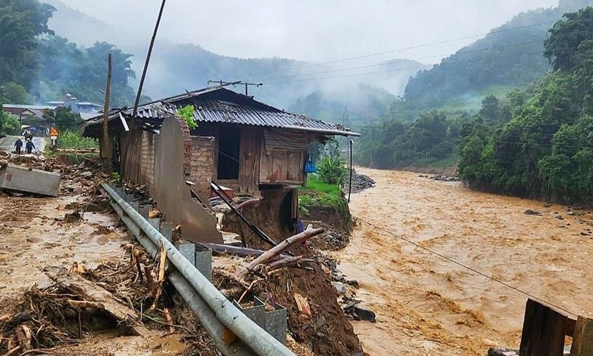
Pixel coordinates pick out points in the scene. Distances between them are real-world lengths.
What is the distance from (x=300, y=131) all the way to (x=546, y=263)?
34.8 ft

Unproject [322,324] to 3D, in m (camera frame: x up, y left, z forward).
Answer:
(-1.87, -0.34, 5.68)

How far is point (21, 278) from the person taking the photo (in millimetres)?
4231

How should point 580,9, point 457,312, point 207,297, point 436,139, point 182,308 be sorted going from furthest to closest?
point 436,139
point 580,9
point 457,312
point 182,308
point 207,297

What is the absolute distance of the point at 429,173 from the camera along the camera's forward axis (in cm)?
5739

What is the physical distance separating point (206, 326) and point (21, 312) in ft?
4.17

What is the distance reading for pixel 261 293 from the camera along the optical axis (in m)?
4.11

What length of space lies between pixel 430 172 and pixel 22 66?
54374 mm

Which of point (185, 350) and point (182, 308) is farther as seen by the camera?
point (182, 308)

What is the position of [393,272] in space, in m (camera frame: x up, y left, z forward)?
(-3.38, -3.47, 15.71)

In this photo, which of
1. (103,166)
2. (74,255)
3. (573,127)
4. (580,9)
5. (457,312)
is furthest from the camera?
(580,9)

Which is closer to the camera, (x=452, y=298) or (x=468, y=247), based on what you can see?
(x=452, y=298)

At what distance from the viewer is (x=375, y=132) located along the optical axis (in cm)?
7574

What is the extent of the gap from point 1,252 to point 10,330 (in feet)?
10.3

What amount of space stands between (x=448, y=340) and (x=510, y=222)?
625 inches

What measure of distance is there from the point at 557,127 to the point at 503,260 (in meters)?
19.2

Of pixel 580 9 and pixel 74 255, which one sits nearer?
pixel 74 255

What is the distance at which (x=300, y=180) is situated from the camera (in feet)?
50.5

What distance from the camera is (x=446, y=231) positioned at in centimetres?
2176

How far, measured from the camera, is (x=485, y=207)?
28.9 m

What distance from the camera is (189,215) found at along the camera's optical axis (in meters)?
6.76

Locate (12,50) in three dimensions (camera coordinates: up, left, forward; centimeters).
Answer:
(1553, 3474, 5749)

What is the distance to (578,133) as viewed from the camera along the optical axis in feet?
91.1
